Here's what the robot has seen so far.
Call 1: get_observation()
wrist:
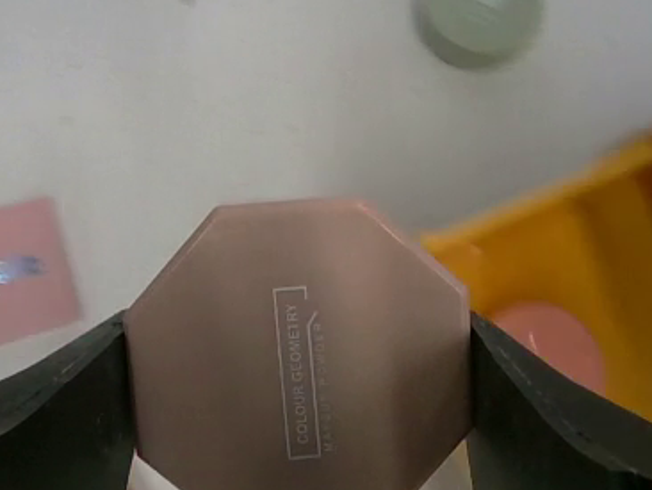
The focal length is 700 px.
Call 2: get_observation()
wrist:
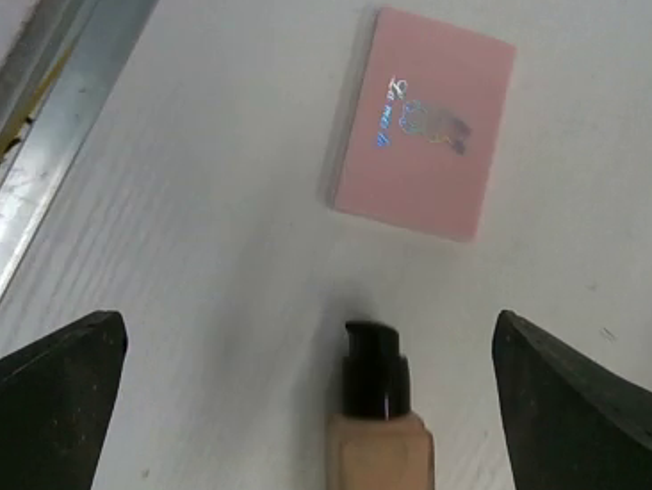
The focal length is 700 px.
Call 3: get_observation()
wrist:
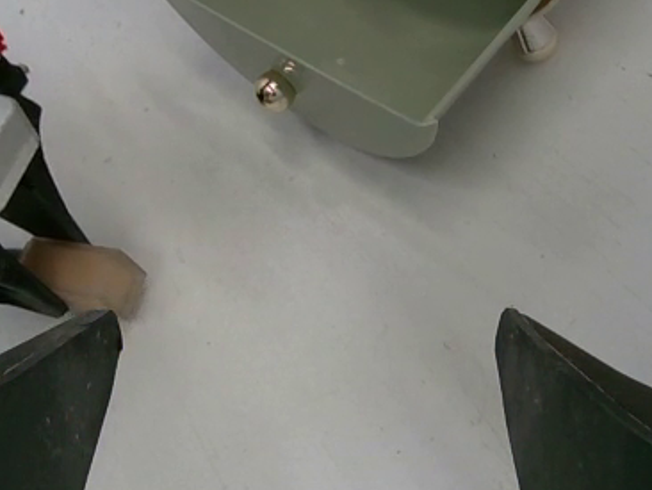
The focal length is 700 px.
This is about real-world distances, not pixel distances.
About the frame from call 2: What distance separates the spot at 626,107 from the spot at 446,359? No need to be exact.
12cm.
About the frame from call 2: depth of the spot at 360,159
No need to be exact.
25cm.
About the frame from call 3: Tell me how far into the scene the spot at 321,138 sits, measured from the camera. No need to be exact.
43cm.
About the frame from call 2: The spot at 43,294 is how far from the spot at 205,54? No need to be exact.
10cm.
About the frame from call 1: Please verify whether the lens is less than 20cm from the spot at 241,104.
No.
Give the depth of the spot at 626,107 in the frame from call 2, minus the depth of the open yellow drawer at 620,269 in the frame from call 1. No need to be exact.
-5cm.
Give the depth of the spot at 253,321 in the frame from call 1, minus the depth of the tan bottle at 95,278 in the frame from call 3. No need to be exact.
-27cm.
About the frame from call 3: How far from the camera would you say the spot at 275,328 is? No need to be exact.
38cm.
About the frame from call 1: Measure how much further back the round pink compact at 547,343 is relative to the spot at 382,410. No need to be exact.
16cm.
